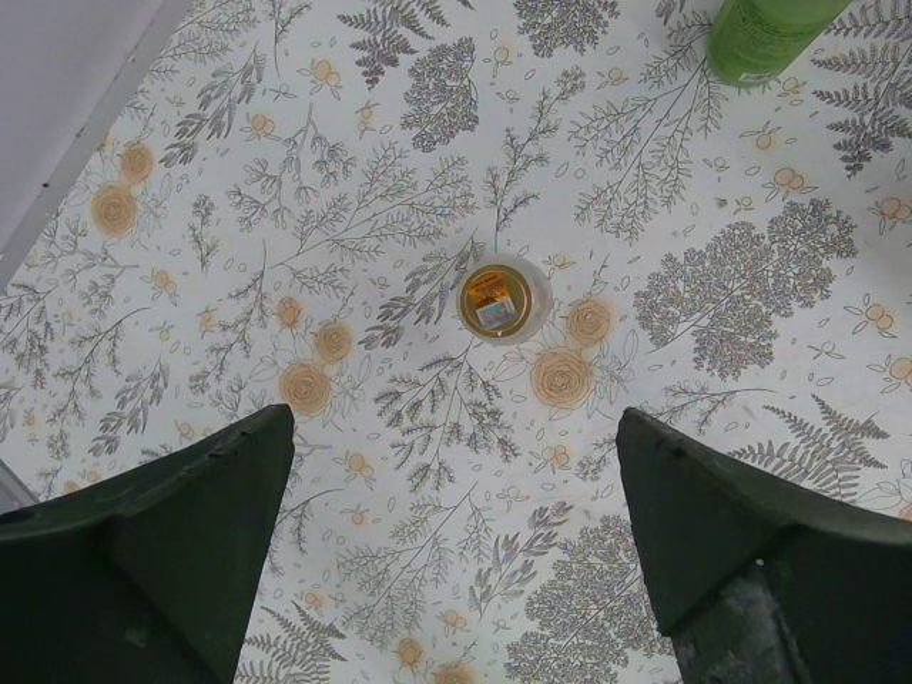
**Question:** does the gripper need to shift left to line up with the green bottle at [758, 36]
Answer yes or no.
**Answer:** no

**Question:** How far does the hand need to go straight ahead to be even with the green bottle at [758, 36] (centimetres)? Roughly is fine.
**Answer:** 21 centimeters

